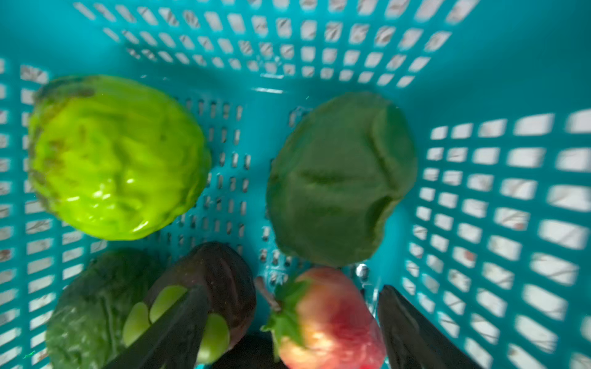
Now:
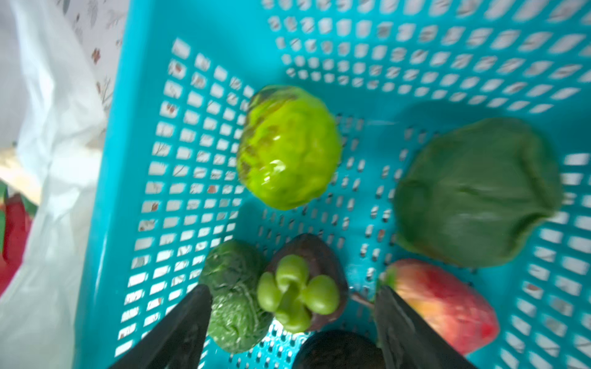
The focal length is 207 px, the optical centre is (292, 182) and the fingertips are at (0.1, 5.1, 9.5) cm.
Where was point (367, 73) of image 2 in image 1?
[220, 49]
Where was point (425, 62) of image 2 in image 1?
[271, 33]
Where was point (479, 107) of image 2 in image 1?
[352, 83]
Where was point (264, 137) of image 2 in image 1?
[49, 156]
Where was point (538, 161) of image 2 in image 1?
[383, 137]
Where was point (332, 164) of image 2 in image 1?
[181, 177]
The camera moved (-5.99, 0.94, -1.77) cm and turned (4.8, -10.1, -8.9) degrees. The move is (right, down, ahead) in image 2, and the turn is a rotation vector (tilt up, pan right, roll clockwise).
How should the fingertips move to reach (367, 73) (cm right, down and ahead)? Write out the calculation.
Same point in image 1: (220, 49)
Lens distortion: small
With the camera's turn undone = (220, 49) rotated by (-4.8, 10.1, 8.9) degrees = (279, 70)
Disparity in x = 279 - 367 = -88 px
Pixels from centre = 279 - 292 = -13 px
Depth = (focal length * move right - pixels from centre * move ahead) / disparity = (207 * (-5.99) - (-13) * (-1.77)) / (-88) = (-1239.93 - 23.01) / (-88) = -1262.94 / (-88) = 14.4 cm
Right of the camera ~ 5.2 cm
Down from the camera ~ -7.1 cm
Offset = (right, down, depth) - fingertips = (5.2, -7.1, 14.4) - (0.1, 5.1, 9.5) = (5.1, -12.2, 4.9) cm
Between the fingers? no
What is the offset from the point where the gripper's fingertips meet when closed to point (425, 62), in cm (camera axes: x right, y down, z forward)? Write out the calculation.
Same point in image 1: (271, 33)
Lens distortion: small
With the camera's turn undone = (271, 33) rotated by (-4.8, 10.1, 8.9) degrees = (329, 58)
Disparity in x = 329 - 425 = -96 px
Pixels from centre = 329 - 292 = 37 px
Depth = (focal length * move right - pixels from centre * move ahead) / disparity = (207 * (-5.99) - 37 * (-1.77)) / (-96) = (-1239.93 - (-65.49)) / (-96) = -1174.44 / (-96) = 12.2 cm
Right of the camera ~ 7.8 cm
Down from the camera ~ -6.6 cm
Offset = (right, down, depth) - fingertips = (7.8, -6.6, 12.2) - (0.1, 5.1, 9.5) = (7.7, -11.7, 2.7) cm
Between the fingers? no
